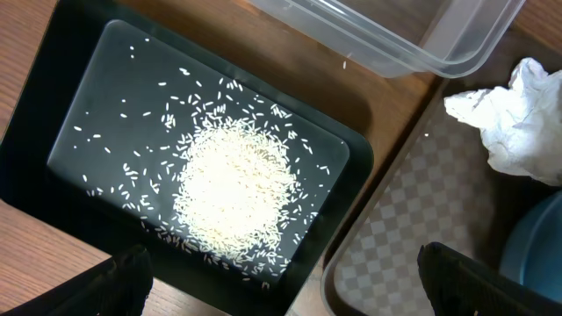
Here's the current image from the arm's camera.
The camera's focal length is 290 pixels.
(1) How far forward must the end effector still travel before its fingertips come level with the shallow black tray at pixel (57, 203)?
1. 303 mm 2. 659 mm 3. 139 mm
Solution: 3
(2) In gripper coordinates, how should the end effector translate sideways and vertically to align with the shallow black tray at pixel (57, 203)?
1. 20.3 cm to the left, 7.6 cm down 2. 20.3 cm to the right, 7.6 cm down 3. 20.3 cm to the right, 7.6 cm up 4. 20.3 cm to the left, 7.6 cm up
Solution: 1
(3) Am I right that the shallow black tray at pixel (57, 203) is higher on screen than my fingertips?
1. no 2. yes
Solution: 2
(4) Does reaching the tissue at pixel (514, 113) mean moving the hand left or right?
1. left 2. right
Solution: 2
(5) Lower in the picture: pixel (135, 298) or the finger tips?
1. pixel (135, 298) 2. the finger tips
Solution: 1
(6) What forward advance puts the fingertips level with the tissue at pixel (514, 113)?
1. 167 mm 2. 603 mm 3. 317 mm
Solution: 1
